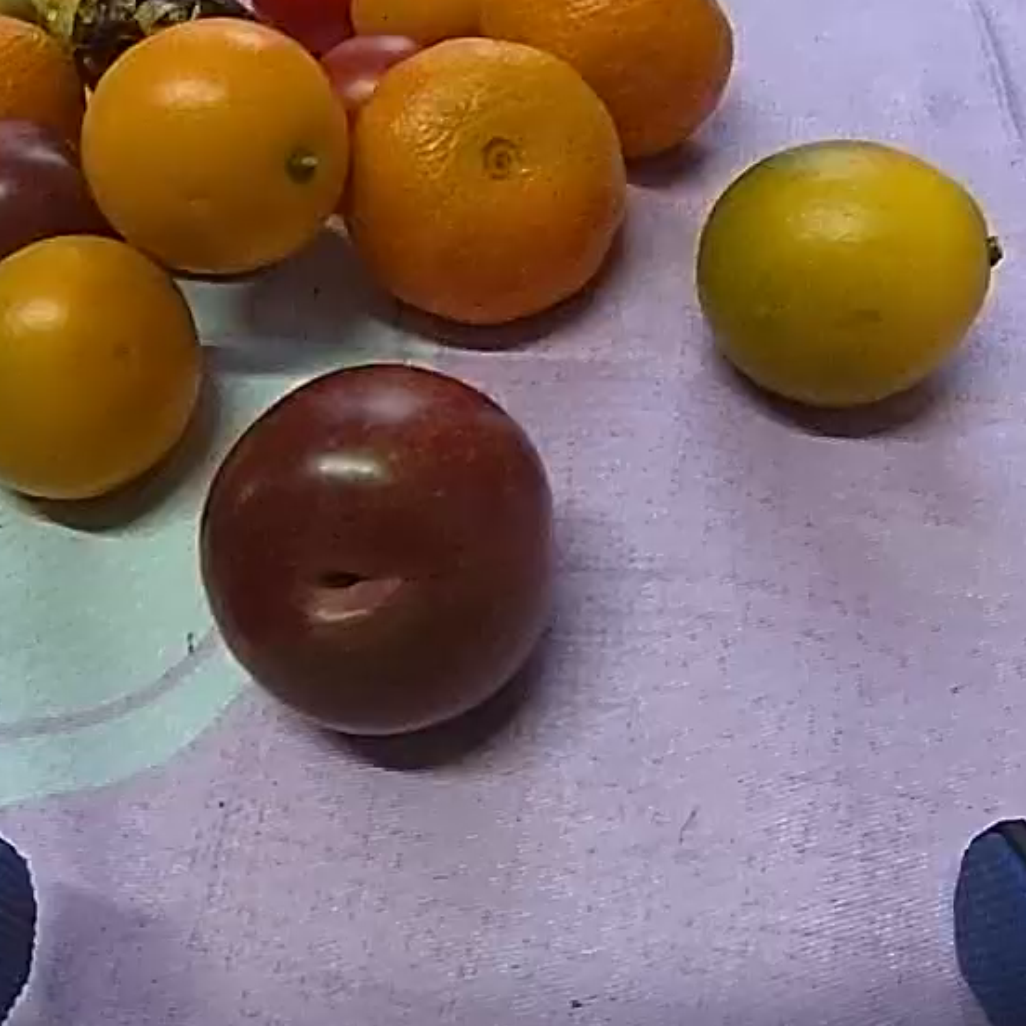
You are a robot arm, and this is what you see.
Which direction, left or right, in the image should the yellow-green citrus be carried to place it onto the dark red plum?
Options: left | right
left

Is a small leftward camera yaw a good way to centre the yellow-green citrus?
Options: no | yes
no

